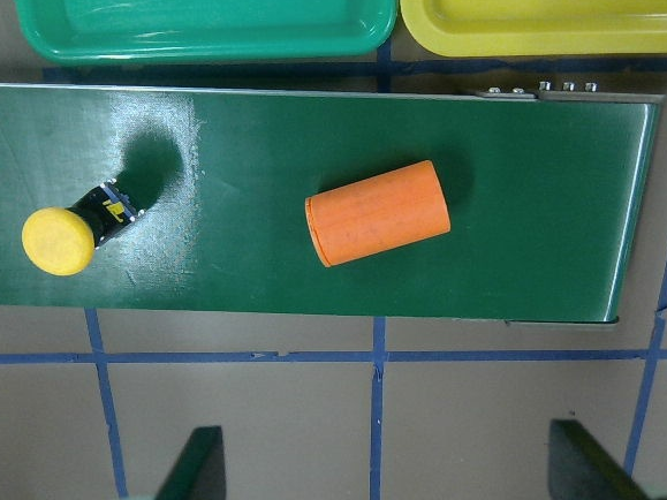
<question>depth from camera for the spot at (236, 392)
Options: 761 mm | 485 mm | 1192 mm | 310 mm</question>
<answer>485 mm</answer>
<question>Report the depth value at the spot at (455, 29).
Options: 357 mm | 538 mm</question>
<answer>357 mm</answer>
<question>Ranking the spot at (288, 360) and the spot at (487, 234) by distance from the camera, which comes out farther?
Options: the spot at (288, 360) | the spot at (487, 234)</question>
<answer>the spot at (288, 360)</answer>
<question>I'm wondering how far the spot at (139, 492) is from the spot at (236, 392).
Options: 108 mm | 74 mm | 51 mm | 156 mm</question>
<answer>156 mm</answer>
<question>Where along the depth axis is the spot at (139, 492), counting from the camera?
Options: 530 mm | 812 mm</question>
<answer>530 mm</answer>
<question>Find the distance between the spot at (76, 156) and the camera.
Options: 115 mm | 239 mm | 166 mm | 344 mm</question>
<answer>344 mm</answer>
<question>Depth to the spot at (358, 217), please.
Options: 321 mm | 204 mm</question>
<answer>321 mm</answer>
